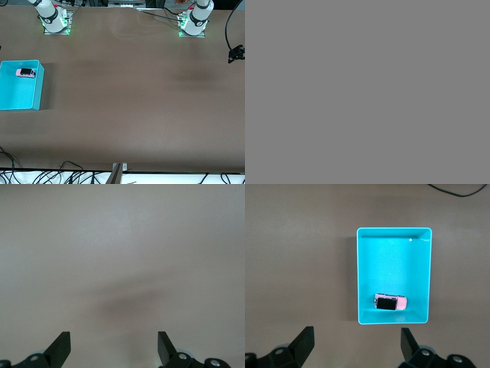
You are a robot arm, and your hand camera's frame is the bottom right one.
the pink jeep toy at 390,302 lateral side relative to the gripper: Right.
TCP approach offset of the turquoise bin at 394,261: 16.9 inches.
